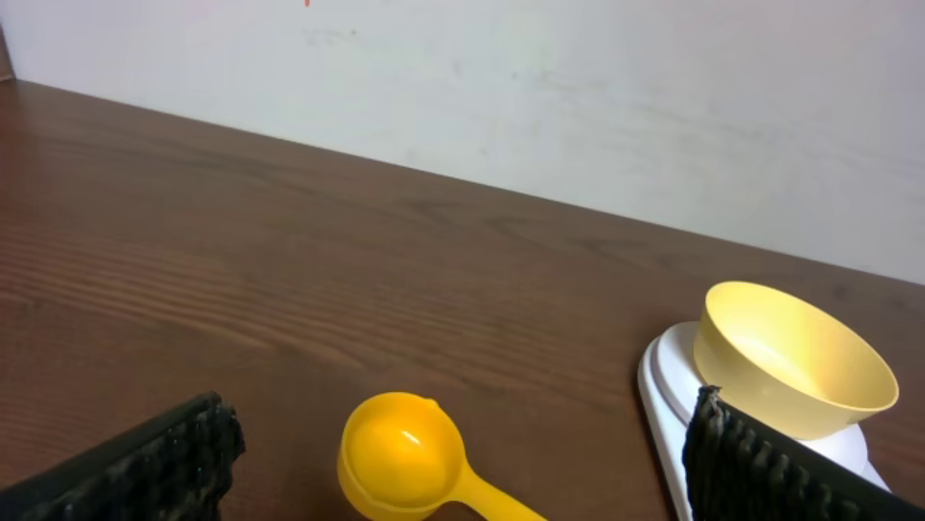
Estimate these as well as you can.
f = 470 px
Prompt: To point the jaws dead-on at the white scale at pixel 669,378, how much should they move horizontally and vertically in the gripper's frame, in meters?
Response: It's 0.141 meters right and 0.143 meters down.

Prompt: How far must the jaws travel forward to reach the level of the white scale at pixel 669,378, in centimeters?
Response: 18.4 centimeters forward.

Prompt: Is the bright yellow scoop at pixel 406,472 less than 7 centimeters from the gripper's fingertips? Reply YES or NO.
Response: NO

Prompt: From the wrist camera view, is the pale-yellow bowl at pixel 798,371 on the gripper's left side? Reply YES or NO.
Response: NO

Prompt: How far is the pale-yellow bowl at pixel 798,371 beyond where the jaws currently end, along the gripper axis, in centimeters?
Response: 20.0 centimeters more.

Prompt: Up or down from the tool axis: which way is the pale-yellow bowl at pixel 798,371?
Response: It's down in the gripper's frame.

